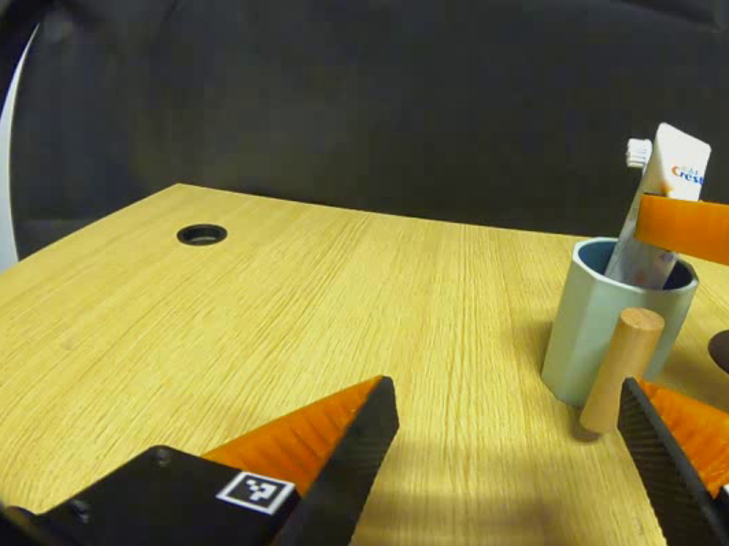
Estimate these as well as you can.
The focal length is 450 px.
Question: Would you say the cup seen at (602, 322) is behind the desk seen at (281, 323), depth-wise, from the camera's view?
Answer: no

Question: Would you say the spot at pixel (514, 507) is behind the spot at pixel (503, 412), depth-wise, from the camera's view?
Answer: no

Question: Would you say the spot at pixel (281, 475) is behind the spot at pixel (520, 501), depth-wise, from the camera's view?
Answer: no

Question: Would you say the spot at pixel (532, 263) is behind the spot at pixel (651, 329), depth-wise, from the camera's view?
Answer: yes

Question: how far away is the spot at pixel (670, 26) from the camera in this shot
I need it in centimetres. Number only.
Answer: 31.2

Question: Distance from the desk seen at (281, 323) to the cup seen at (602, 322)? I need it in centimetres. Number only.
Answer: 23.4

